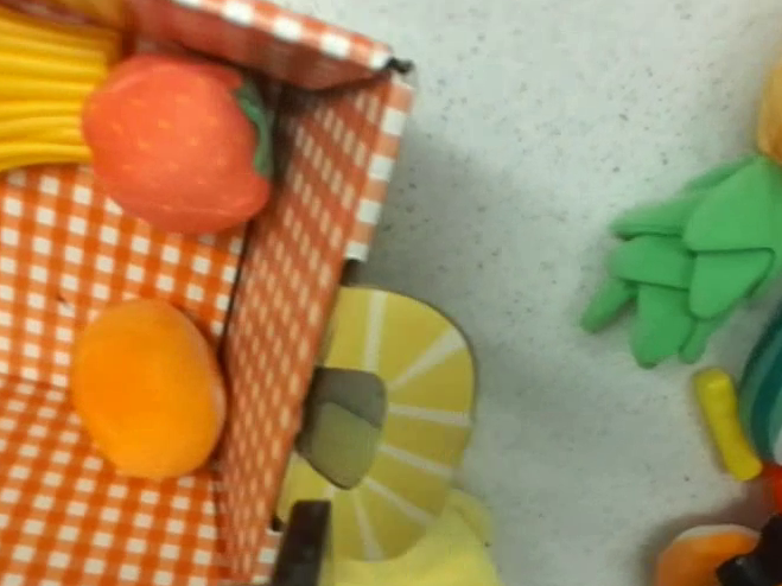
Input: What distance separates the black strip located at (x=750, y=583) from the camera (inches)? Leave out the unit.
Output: 13.5
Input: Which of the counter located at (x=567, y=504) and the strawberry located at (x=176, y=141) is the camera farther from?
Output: counter
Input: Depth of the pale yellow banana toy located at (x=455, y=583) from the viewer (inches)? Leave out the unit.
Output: 12.3
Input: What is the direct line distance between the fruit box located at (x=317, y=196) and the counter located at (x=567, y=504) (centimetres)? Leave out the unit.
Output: 19.7
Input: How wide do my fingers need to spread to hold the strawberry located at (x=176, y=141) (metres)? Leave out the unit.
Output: 0.047
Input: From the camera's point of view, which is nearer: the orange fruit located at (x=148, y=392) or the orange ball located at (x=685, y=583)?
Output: orange fruit
